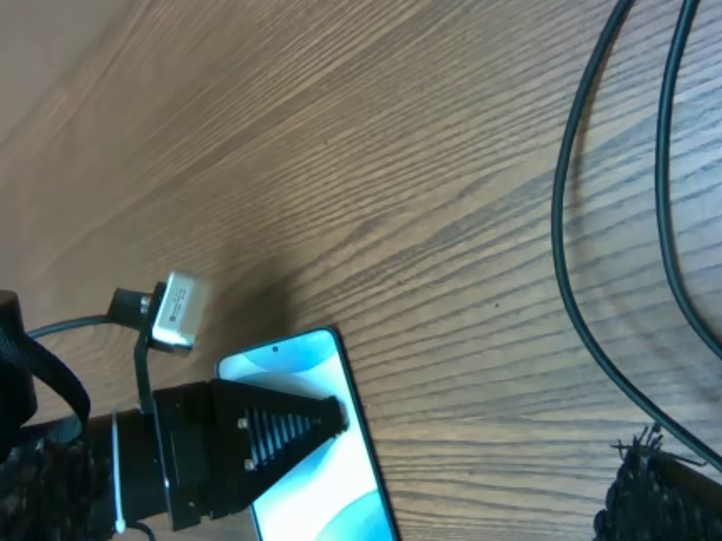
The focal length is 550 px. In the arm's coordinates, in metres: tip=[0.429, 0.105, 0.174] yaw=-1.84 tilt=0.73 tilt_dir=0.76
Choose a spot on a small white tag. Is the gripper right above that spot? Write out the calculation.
Small white tag: at (175, 312)
Going straight down, the gripper lands at: (610, 329)
Offset right in the picture ~ -0.203 m
Offset up in the picture ~ -0.003 m
Picture right, in the arm's axes = (cos(yaw), sin(yaw)) = (cos(-1.84), sin(-1.84)) = (-0.266, -0.964)
Picture up, in the arm's axes = (-sin(yaw), cos(yaw)) = (0.964, -0.266)
Move = offset right * picture right + offset up * picture up = -0.203 * (-0.266, -0.964) + (-0.003) * (0.964, -0.266) = (0.051, 0.196) m
Target = tip + move = (0.429, 0.105) + (0.051, 0.196) = (0.480, 0.301) m
Distance to move = sqrt(0.051**2 + 0.196**2) = 0.203 m
Lined up (within 0.02 m)? 0.203 >= 0.02, so no
